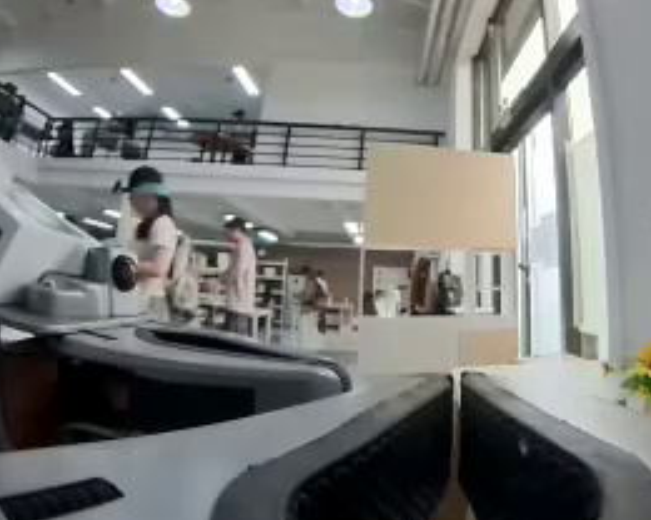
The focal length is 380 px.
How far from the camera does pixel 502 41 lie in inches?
136.89

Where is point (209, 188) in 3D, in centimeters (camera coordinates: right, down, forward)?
(-146.6, -84.4, 479.7)

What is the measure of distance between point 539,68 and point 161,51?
205.40 inches

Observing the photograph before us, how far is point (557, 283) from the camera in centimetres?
228.1

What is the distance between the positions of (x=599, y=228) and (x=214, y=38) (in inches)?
216.27

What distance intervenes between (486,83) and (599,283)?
3.254 m

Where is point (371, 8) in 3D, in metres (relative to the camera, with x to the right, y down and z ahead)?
(0.452, -3.408, 4.473)

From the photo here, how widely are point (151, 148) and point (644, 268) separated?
640.7cm

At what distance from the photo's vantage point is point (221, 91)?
18.036ft

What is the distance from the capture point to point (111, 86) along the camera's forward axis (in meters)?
5.693

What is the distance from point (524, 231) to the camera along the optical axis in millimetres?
2875

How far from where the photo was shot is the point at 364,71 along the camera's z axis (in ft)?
16.609

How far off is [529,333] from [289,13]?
17.309ft

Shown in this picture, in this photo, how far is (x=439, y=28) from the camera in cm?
418.9

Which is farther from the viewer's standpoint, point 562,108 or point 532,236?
point 532,236

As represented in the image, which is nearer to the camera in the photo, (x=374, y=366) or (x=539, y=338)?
(x=374, y=366)

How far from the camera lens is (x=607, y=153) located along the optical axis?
1181 mm

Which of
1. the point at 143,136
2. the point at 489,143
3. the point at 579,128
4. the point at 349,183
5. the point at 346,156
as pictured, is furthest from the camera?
the point at 143,136

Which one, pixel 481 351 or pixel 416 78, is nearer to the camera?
pixel 481 351

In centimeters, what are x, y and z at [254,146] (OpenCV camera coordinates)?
(-102.2, -151.9, 518.6)

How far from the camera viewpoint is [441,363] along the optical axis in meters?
2.122

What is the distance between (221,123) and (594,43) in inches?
203.66

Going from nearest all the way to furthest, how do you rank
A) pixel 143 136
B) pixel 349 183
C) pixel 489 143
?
pixel 489 143 → pixel 349 183 → pixel 143 136
